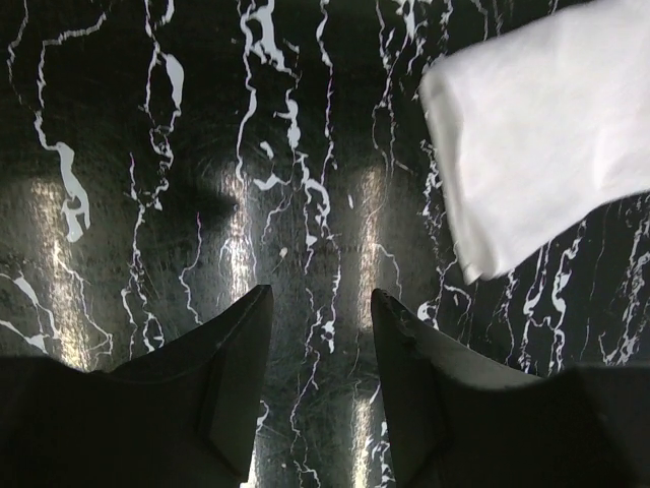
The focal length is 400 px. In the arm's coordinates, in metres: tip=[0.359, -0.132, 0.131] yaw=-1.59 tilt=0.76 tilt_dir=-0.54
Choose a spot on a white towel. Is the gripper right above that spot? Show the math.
White towel: pixel (538, 111)
Spot straight below the gripper: (244, 239)
Offset right in the picture ≈ 0.214 m
Offset up in the picture ≈ 0.087 m
Picture right, in the arm's axes = (cos(yaw), sin(yaw)) = (cos(-1.59), sin(-1.59)) = (-0.019, -1.000)
Picture up, in the arm's axes = (-sin(yaw), cos(yaw)) = (1.000, -0.019)
Move = offset right × picture right + offset up × picture up = 0.214 × (-0.019, -1.000) + 0.087 × (1.000, -0.019) = (0.083, -0.216) m
Goal = tip + move = (0.359, -0.132) + (0.083, -0.216) = (0.442, -0.348) m
Length of the move = √(0.083² + (-0.216)²) = 0.231 m
Lined up (within 0.02 m)? 0.231 ≥ 0.02, so no
